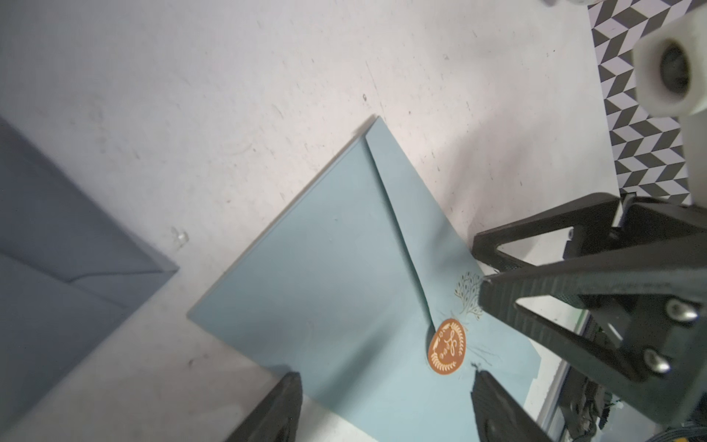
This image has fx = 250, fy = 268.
[request] Suppose the envelope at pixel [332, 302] stays put and the round brown seal is blown toward it. Would the round brown seal drift to the right in the photo? Format: JSON
[reply] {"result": "no"}
[request] Which way would you flick the envelope, right or left from the camera's view, to widen its gap to the round brown seal? Format: JSON
[reply] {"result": "left"}
